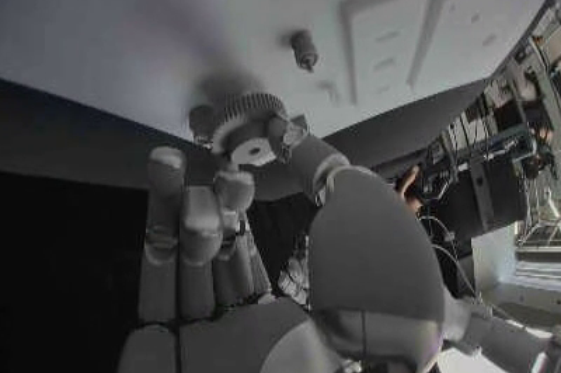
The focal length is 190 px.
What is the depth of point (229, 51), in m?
0.099
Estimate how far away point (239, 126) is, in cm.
12.7
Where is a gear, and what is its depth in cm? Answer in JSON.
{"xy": [246, 124], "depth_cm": 12.7}
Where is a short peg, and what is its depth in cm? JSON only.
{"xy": [303, 46], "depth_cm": 9.5}
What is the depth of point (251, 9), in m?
0.078
